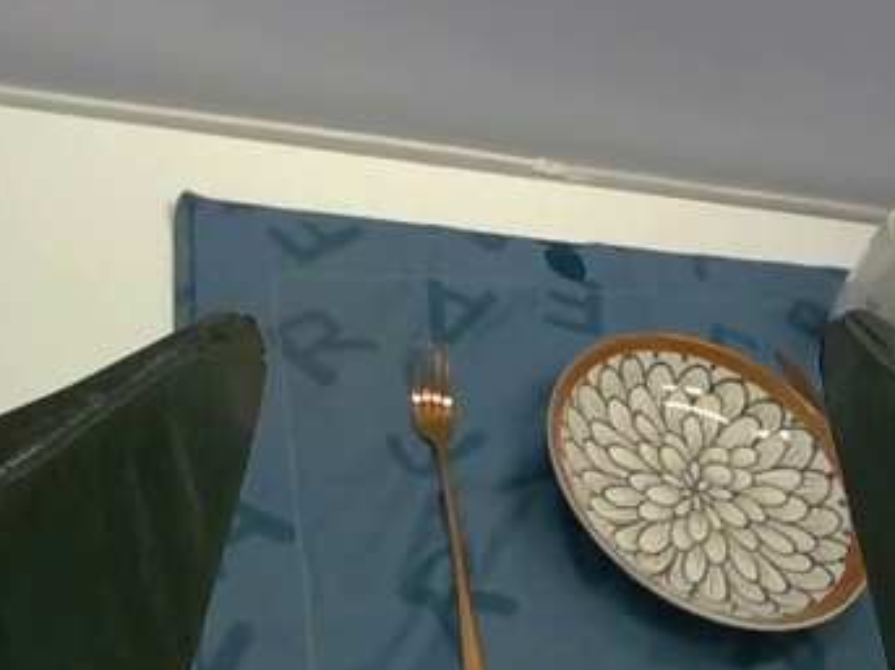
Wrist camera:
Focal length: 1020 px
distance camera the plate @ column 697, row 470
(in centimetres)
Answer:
61.6 centimetres
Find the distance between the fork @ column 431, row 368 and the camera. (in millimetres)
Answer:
601 millimetres
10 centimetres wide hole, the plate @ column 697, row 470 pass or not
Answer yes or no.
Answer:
no
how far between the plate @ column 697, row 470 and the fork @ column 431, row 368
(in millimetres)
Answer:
171 millimetres
